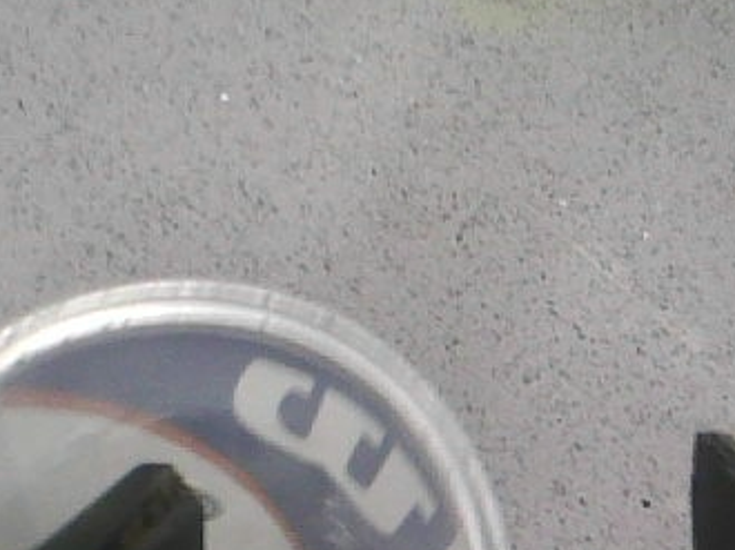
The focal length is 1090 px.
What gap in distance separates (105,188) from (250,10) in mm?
94

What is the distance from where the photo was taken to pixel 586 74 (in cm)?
44.1

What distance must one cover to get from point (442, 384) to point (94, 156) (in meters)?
0.138

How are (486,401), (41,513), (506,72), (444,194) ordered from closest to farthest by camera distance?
(41,513), (486,401), (444,194), (506,72)

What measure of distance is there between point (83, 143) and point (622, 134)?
0.204m

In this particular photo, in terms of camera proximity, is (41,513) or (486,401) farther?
(486,401)

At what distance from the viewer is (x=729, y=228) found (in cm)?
42.3

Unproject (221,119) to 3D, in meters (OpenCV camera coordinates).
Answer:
(-0.051, -0.055, 0.392)

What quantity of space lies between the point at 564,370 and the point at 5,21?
8.93 inches

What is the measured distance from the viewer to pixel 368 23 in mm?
427

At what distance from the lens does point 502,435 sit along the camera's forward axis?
1.186 feet

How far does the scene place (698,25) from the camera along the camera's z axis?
18.47 inches

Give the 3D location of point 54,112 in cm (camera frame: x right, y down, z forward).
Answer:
(-10.4, -5.4, 37.9)

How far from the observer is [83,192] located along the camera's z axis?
1.206 feet

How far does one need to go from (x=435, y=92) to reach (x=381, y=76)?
0.070 feet

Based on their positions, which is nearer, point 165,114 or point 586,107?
point 165,114

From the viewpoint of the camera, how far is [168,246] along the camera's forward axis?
14.39 inches

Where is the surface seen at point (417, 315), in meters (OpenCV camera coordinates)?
(0.017, 0.014, 0.375)

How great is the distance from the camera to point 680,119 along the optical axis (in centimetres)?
44.3

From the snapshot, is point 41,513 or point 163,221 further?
point 163,221

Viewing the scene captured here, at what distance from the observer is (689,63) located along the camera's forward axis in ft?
1.503

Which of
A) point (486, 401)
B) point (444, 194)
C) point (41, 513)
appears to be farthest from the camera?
point (444, 194)

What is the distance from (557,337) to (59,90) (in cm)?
19.1
